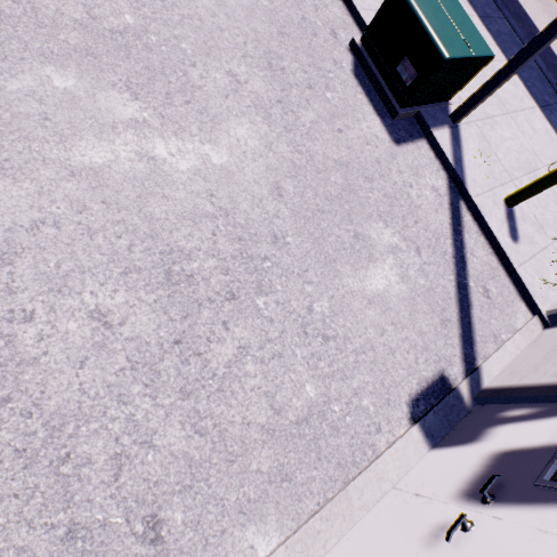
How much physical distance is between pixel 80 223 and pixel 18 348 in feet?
3.68

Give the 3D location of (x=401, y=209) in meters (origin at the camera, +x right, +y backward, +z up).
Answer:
(1.73, -4.90, 0.98)

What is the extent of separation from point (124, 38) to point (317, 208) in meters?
2.94

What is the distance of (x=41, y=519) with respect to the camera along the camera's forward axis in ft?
9.16

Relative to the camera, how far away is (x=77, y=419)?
301 cm

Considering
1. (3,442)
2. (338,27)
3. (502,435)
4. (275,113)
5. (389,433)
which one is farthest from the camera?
(338,27)

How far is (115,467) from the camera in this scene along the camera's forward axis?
3010 millimetres

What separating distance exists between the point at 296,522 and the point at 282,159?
3.74 metres

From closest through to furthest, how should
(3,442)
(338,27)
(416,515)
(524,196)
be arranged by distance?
(3,442) < (416,515) < (524,196) < (338,27)

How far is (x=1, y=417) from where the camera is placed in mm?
2876

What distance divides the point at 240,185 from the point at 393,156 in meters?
2.50

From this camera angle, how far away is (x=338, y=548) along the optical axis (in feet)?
10.6

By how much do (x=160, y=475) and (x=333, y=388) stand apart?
1.69 m

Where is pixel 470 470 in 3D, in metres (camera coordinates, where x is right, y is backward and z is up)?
(1.70, -3.19, -1.67)

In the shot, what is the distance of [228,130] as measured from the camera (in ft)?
14.1

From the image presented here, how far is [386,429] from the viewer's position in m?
3.85

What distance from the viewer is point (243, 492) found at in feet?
10.6

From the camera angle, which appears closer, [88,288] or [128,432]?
[128,432]

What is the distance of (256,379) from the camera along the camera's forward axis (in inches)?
140

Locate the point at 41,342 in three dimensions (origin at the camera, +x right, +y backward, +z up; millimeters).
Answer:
(-1817, -3080, -482)

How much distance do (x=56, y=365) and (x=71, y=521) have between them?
108 cm

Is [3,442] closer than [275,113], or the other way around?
[3,442]

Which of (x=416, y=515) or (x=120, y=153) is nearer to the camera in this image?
(x=416, y=515)
